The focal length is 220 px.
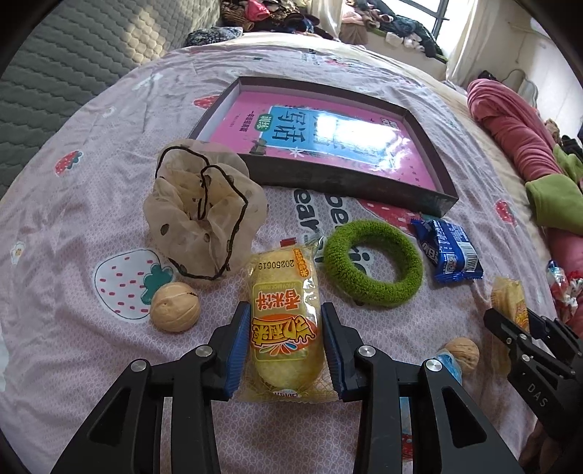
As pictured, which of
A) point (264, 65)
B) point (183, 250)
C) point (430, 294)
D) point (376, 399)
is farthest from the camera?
point (264, 65)

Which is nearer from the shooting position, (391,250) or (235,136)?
(391,250)

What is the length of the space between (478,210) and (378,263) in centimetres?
21.7

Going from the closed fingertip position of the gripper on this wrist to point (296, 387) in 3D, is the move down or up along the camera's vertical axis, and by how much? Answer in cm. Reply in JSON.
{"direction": "down", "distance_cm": 3.2}

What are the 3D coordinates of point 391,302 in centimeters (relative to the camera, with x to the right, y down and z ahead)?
(7.2, 3.7, 14.3)

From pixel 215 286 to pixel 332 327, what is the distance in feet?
0.292

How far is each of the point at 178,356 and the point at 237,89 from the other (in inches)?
14.66

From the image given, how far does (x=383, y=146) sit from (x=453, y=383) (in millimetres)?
298

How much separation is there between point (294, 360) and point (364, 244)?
11.9 centimetres

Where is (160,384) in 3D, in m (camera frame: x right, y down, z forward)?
(-0.046, 0.048, 0.061)

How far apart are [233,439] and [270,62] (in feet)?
2.125

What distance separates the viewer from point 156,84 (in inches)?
12.90

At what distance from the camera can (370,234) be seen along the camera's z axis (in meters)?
0.175

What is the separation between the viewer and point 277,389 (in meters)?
0.096

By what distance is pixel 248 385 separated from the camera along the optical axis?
10.9cm

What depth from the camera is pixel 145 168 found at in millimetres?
203

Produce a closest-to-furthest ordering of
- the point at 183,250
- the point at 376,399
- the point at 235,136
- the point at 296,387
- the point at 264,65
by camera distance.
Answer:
the point at 376,399 → the point at 296,387 → the point at 183,250 → the point at 235,136 → the point at 264,65

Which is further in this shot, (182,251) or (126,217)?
(126,217)

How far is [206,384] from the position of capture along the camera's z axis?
0.064 m

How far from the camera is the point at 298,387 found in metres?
0.096

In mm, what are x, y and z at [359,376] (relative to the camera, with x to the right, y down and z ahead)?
(26, 46, 70)

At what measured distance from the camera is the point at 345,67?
460mm

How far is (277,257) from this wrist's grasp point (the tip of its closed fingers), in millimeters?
31

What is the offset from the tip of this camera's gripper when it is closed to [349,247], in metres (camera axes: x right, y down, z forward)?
(0.045, -0.037, 0.031)

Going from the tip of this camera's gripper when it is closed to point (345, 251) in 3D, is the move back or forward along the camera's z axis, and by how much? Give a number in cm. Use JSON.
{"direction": "forward", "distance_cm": 2.4}

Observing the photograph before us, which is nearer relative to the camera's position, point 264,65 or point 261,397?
point 261,397

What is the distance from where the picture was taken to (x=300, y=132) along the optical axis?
0.259 m
